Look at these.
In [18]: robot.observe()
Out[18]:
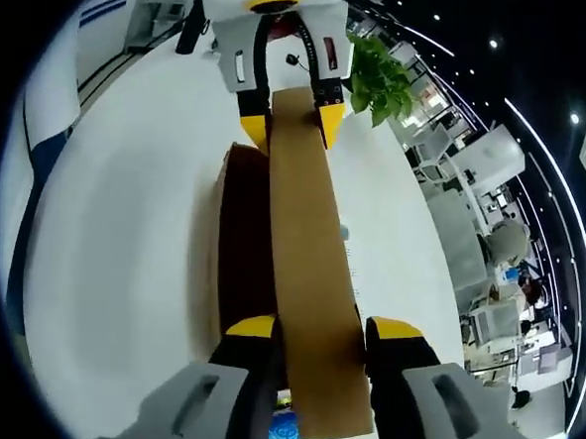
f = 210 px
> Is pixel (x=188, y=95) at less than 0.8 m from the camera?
yep
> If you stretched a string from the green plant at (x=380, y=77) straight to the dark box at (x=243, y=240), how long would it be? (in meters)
0.548 m
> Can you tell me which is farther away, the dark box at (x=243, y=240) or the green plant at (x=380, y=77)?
the green plant
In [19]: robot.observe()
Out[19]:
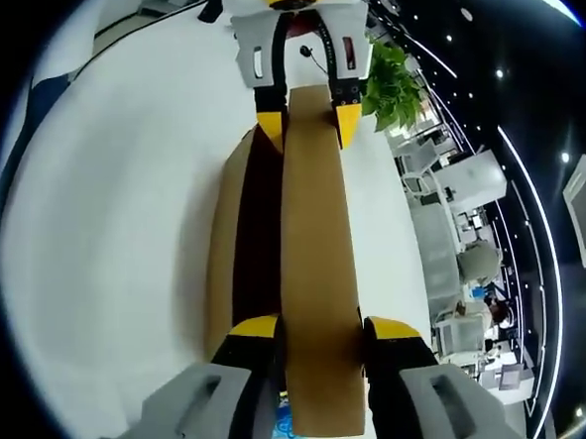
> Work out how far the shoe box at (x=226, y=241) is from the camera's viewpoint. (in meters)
0.190 m
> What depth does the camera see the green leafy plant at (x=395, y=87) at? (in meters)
0.462 m
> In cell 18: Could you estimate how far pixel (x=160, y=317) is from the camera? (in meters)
0.202 m
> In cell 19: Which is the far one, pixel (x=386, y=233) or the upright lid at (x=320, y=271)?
pixel (x=386, y=233)
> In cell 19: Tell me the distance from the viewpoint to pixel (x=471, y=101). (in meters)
3.060 m
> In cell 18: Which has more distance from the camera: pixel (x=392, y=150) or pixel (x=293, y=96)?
pixel (x=392, y=150)
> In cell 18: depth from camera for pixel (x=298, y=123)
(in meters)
0.165 m
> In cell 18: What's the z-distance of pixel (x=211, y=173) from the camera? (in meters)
0.335 m
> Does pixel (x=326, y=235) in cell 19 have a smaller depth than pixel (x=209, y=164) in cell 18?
yep
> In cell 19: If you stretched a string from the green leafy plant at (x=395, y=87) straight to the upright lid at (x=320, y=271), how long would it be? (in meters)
0.604 m
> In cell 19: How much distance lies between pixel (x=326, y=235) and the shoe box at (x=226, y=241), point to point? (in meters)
0.111 m
